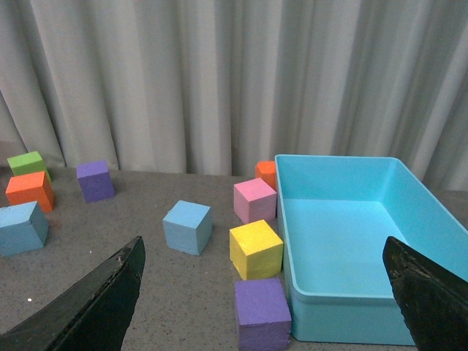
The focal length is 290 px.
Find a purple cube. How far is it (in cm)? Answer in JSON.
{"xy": [260, 305], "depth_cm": 32.7}
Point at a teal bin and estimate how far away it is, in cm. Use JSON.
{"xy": [341, 204], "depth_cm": 60.7}
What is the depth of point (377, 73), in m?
0.62
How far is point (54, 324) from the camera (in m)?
0.06
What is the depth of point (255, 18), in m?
0.57
